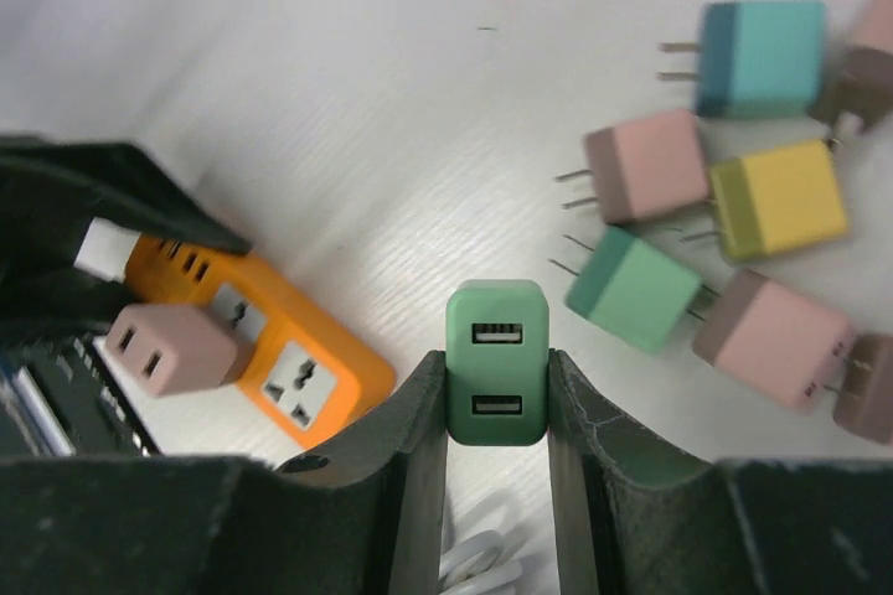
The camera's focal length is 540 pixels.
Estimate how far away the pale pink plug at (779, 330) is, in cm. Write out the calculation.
Real size ~ 4.0 cm
Endpoints: (749, 384), (800, 293)
Size in the image = sqrt((800 - 749)**2 + (384 - 293)**2) = 104 px
Depth = focal length * real size / size in the image = 540 * 4.0 / 104 = 20.8 cm
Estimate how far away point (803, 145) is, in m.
0.206
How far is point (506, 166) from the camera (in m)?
0.265
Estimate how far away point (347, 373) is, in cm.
25.2
